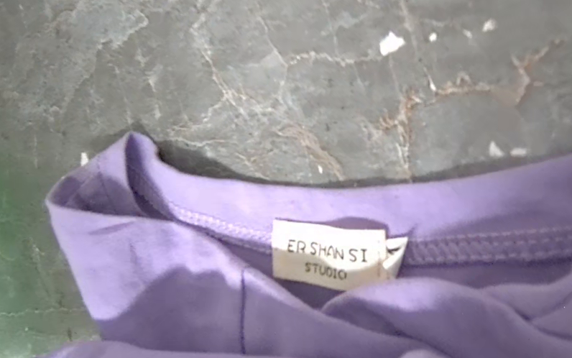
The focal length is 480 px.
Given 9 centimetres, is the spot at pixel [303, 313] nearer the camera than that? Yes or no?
no
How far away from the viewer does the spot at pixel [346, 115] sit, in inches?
5.3 inches
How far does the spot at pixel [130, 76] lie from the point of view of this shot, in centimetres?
18.7 centimetres
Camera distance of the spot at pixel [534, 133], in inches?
4.0 inches
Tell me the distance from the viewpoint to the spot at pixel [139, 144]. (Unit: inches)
7.3 inches
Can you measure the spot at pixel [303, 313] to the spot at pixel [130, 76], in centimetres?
10.2 centimetres
